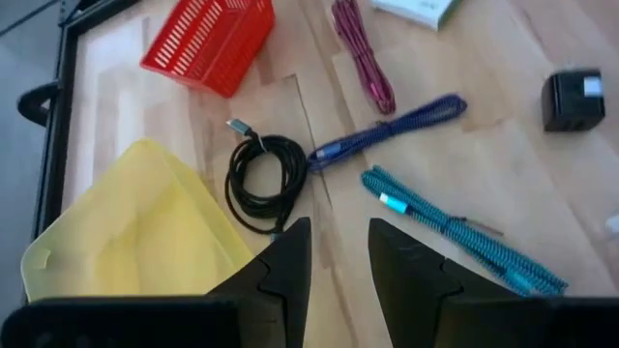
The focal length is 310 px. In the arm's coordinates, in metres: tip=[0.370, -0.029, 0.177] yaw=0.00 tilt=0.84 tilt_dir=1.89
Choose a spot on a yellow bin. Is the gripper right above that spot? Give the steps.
Yellow bin: pixel (117, 232)
Spot straight below the gripper: (395, 283)
Gap right in the picture ≈ -0.313 m
Gap up in the picture ≈ 0.068 m
Picture right, in the arm's axes = (cos(yaw), sin(yaw)) = (cos(0.00), sin(0.00)) = (1.000, 0.000)
Picture up, in the arm's axes = (-sin(yaw), cos(yaw)) = (0.000, 1.000)
Move = gap right × picture right + gap up × picture up = -0.313 × (1.000, 0.000) + 0.068 × (0.000, 1.000) = (-0.313, 0.068) m
Target = tip + move = (0.370, -0.029) + (-0.313, 0.068) = (0.057, 0.039) m
Length of the move = √((-0.313)² + 0.068²) = 0.320 m
Lined up (within 0.02 m)? 0.320 ≥ 0.02, so no
